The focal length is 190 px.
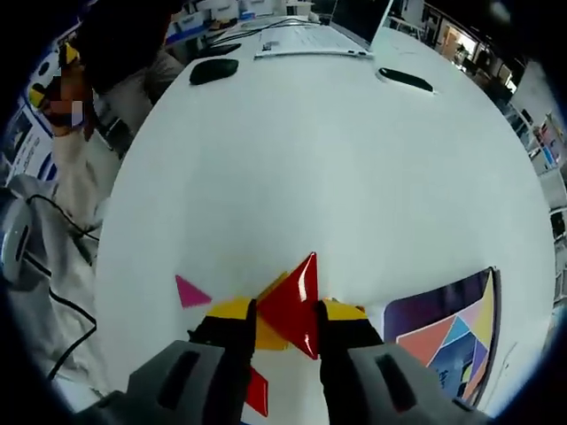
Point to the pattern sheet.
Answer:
(447,337)

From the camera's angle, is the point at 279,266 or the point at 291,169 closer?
the point at 279,266

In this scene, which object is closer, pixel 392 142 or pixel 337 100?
pixel 392 142

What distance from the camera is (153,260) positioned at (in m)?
0.137

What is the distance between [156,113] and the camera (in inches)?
9.21

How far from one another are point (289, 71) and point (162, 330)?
14.68 inches

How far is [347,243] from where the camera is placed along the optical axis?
5.23 inches

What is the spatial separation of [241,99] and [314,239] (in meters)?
0.205

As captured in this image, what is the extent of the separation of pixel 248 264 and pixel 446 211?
18.8 centimetres

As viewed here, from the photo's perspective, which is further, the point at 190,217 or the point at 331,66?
the point at 331,66

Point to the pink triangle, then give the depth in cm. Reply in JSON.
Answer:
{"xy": [189, 290], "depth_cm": 12.6}

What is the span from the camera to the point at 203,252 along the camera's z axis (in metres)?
0.138

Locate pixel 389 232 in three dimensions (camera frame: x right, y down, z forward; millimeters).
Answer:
(82, 15, 133)

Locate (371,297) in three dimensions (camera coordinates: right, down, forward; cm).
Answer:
(6.1, 6.1, 11.6)

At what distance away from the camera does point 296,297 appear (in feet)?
0.378

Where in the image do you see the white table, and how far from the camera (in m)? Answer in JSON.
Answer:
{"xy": [337, 168], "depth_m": 0.158}

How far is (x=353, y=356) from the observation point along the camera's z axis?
53mm

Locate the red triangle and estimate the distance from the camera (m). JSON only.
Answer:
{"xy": [297, 305], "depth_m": 0.113}

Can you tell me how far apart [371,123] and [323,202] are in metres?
0.120

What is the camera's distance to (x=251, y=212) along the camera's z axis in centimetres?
14.8

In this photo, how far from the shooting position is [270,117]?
0.191 metres
